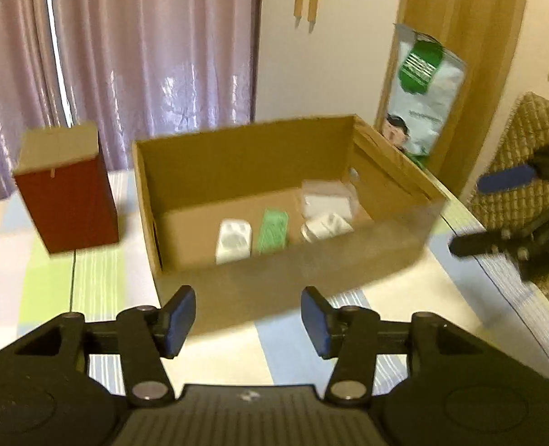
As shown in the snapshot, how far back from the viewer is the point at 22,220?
42.6 cm

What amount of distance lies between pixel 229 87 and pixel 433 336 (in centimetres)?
143.3

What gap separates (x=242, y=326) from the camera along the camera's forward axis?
1.177 ft

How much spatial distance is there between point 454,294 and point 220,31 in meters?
1.23

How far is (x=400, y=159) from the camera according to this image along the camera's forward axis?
0.42 m

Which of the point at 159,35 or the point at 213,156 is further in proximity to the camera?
the point at 159,35

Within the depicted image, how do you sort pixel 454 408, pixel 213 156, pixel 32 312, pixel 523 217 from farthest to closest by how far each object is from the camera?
1. pixel 523 217
2. pixel 213 156
3. pixel 32 312
4. pixel 454 408

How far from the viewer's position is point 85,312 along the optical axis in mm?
342

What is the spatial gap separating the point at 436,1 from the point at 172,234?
0.69m

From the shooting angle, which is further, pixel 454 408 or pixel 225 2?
pixel 225 2

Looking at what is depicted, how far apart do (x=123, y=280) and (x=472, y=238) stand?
37.5 centimetres

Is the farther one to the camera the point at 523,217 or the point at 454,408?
the point at 523,217

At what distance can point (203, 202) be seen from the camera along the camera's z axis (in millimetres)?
491

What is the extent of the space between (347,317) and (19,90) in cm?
146.7

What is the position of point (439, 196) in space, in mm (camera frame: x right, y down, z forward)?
(197, -30, 367)

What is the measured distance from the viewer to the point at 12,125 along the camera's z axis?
3.432 ft

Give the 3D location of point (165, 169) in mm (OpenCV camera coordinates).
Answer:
(-142, -70, 425)

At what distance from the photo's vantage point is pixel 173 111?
136.3 cm

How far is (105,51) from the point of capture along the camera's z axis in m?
1.06

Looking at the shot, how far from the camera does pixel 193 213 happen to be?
1.587 feet

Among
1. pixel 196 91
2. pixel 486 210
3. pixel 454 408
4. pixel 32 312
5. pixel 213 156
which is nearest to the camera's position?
pixel 454 408

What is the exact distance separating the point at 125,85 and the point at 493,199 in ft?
4.59

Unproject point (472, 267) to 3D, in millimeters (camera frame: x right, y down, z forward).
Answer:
(308, 71, 457)
